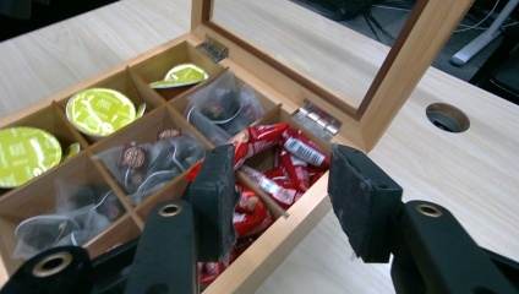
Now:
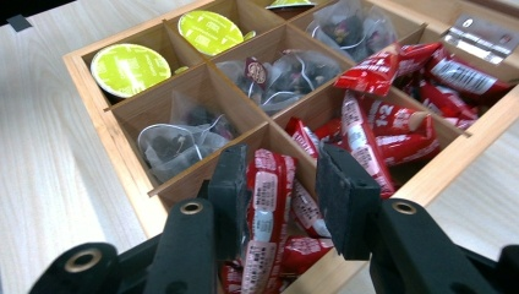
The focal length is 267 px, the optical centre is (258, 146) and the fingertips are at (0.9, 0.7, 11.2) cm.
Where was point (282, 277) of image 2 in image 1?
out of view
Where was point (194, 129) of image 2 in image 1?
[74, 214]
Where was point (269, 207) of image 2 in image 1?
out of view
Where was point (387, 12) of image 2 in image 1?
[254, 91]
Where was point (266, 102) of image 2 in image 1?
[142, 184]
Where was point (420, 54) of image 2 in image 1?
[270, 135]
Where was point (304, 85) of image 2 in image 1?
[176, 165]
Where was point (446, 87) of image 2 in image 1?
[297, 158]
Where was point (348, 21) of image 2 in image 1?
[223, 98]
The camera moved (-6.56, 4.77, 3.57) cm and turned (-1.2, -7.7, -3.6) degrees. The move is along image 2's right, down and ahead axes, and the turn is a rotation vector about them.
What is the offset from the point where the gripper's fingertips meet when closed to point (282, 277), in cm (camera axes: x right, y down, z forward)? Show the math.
Same point in image 1: out of view, so can't triangulate
Estimated depth ≈ 12.6 cm
Right of the camera = (x - centre x) · depth / focal length = (282 - 258) · 12.6 / 267 = 1.1 cm
Down from the camera = (y - centre y) · depth / focal length = (277 - 146) · 12.6 / 267 = 6.2 cm
Offset = (right, down, depth) - fingertips = (1.1, 6.2, 12.6) - (0.9, 0.7, 11.2) = (0.2, 5.5, 1.4) cm
Between the fingers? no
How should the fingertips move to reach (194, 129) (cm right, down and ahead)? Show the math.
Same point in image 1: (74, 214)
Lens distortion: small
With the camera's turn undone = (74, 214) rotated by (1.2, 7.7, 3.6) degrees = (120, 193)
Parallax in x = 120 - 194 = -74 px
Pixels from centre = 120 - 258 = -138 px
Depth = (focal length · move right - pixels from centre · move ahead) / parallax = (267 · (-6.56) - (-138) · 3.57) / (-74) = (-1751.52 - (-492.66)) / (-74) = -1258.86 / (-74) = 17.0 cm
Right of the camera = (x - centre x) · depth / focal length = (194 - 258) · 17.0 / 267 = -4.1 cm
Down from the camera = (y - centre y) · depth / focal length = (129 - 146) · 17.0 / 267 = -1.1 cm
Offset = (right, down, depth) - fingertips = (-4.1, -1.1, 17.0) - (0.9, 0.7, 11.2) = (-5.0, -1.8, 5.8) cm
Between the fingers? no
